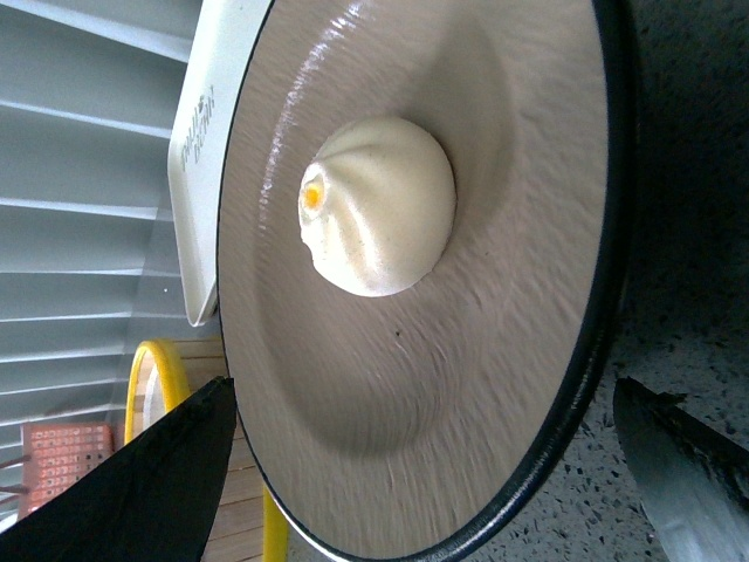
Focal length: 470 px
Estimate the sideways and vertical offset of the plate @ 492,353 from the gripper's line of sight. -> right: 20 millimetres and up: 1 millimetre
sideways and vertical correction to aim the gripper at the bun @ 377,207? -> left: 7 millimetres and up: 23 millimetres
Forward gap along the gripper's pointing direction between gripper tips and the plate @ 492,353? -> around 12 millimetres
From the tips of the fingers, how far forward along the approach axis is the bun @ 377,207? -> around 49 millimetres
